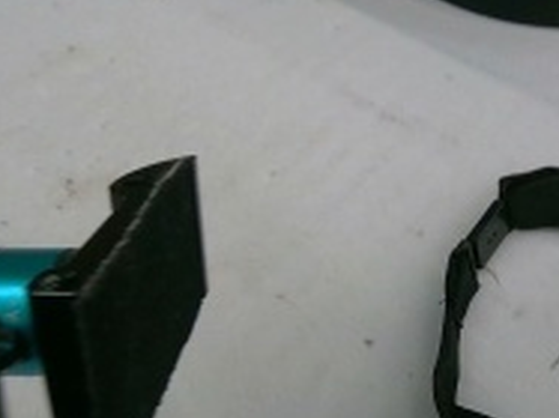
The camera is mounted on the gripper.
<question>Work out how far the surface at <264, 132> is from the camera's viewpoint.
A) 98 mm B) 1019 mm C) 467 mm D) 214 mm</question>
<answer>D</answer>
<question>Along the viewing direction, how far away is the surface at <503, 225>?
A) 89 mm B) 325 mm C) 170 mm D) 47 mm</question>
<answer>C</answer>
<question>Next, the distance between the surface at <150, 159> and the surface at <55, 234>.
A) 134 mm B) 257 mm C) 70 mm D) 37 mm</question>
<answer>D</answer>
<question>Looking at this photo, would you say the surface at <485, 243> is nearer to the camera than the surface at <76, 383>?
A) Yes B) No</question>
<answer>B</answer>
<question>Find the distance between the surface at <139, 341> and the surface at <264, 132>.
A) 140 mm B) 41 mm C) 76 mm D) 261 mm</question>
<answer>A</answer>
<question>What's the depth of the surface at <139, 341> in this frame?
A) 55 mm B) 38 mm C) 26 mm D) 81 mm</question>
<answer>D</answer>
